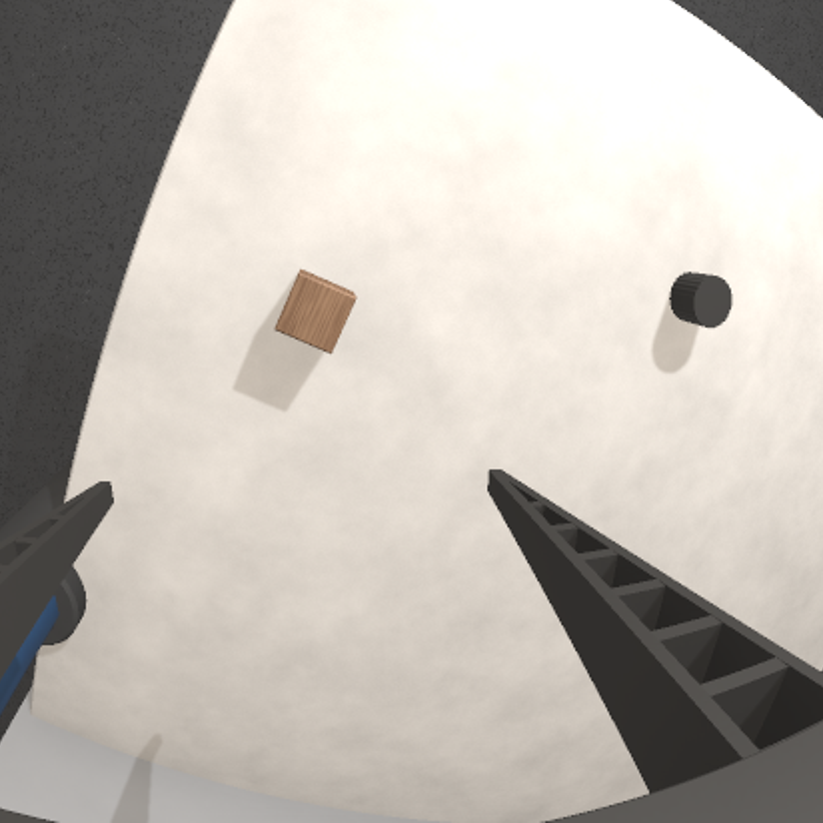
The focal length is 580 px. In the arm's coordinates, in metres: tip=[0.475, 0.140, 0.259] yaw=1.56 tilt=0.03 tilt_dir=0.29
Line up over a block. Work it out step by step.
Block: at (316, 310)
Spot straight below the gripper: (307, 356)
Error right in the picture ≈ 0.007 m
Error up in the picture ≈ 0.030 m
Picture right, in the arm's axes = (cos(yaw), sin(yaw)) = (cos(1.56), sin(1.56)) = (0.011, 1.000)
Picture up, in the arm's axes = (-sin(yaw), cos(yaw)) = (-1.000, 0.011)
Move = error right · picture right + error up · picture up = 0.007 · (0.011, 1.000) + 0.030 · (-1.000, 0.011) = (-0.030, 0.007) m
Target = tip + move = (0.475, 0.140) + (-0.030, 0.007) = (0.445, 0.147) m
Distance to move = √((-0.030)² + 0.007²) = 0.031 m
Lined up before moving (within 0.02 m)? 0.031 ≥ 0.02, so no
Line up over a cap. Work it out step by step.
Cap: at (702, 298)
Spot straight below the gripper: (307, 356)
Error right in the picture ≈ 0.243 m
Error up in the picture ≈ 0.032 m
Picture right, in the arm's axes = (cos(yaw), sin(yaw)) = (cos(1.56), sin(1.56)) = (0.011, 1.000)
Picture up, in the arm's axes = (-sin(yaw), cos(yaw)) = (-1.000, 0.011)
Move = error right · picture right + error up · picture up = 0.243 · (0.011, 1.000) + 0.032 · (-1.000, 0.011) = (-0.029, 0.243) m
Target = tip + move = (0.475, 0.140) + (-0.029, 0.243) = (0.446, 0.383) m
Distance to move = √((-0.029)² + 0.243²) = 0.245 m
Lined up before moving (within 0.02 m)? 0.245 ≥ 0.02, so no
